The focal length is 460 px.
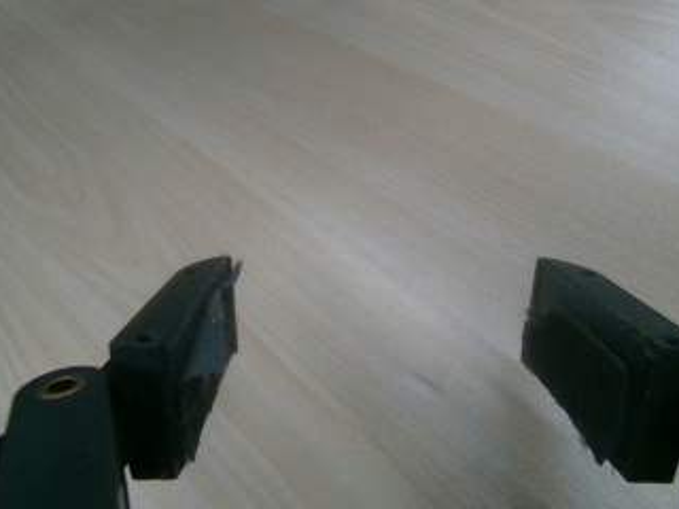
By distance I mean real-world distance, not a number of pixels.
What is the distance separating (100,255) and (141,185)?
33 millimetres

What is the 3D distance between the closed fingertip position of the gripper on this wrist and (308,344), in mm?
37

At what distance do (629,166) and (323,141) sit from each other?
4.17 inches

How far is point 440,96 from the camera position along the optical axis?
0.179m

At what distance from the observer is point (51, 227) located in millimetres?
181

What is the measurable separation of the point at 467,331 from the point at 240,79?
0.148m

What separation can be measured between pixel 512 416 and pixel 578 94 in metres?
0.120

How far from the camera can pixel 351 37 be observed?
0.206 meters

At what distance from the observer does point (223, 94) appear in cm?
20.3

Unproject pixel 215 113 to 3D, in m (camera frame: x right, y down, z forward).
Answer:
(-0.053, -0.061, 0.197)

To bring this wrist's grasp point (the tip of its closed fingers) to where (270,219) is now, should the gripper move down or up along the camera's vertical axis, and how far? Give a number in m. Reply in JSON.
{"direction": "up", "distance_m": 0.021}

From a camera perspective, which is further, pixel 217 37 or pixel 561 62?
pixel 217 37

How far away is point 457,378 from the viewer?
5.01 inches

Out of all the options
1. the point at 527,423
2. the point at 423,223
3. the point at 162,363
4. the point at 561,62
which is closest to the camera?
the point at 162,363

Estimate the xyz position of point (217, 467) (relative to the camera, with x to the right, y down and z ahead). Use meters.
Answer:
(-0.034, 0.059, 0.126)

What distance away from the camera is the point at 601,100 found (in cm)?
16.5

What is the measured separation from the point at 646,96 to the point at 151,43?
22.1 centimetres

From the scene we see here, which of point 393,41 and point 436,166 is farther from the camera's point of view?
point 393,41

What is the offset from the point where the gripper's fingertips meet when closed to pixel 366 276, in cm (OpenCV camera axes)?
(0.0, -0.1, 3.5)

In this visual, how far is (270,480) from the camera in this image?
12.3 cm

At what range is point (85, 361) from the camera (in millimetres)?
149

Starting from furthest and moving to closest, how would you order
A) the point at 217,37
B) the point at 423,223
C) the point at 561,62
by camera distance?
the point at 217,37
the point at 561,62
the point at 423,223

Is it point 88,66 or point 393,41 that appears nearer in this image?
point 393,41

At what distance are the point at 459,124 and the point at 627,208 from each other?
0.063 meters

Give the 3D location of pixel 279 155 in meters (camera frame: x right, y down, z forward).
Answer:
(-0.023, -0.038, 0.179)

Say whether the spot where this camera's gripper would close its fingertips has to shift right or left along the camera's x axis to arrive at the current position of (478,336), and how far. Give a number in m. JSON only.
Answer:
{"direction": "right", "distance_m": 0.031}

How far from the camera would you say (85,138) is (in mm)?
204
